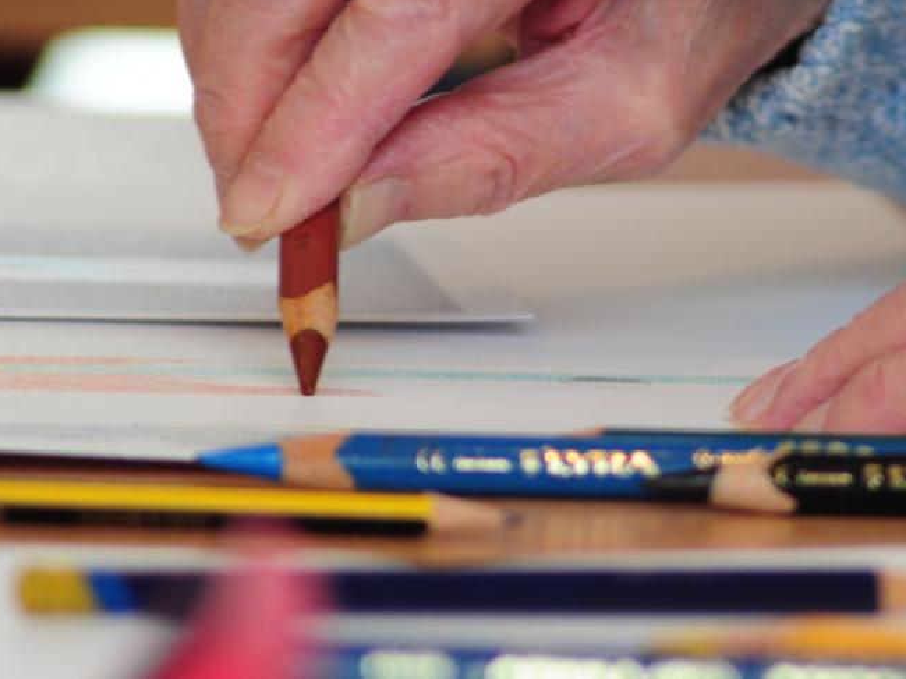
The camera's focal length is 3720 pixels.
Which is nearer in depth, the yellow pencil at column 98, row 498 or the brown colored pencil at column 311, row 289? the yellow pencil
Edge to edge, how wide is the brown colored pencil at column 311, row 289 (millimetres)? approximately 11 millimetres
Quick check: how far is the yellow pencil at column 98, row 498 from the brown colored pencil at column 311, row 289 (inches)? approximately 5.2 inches
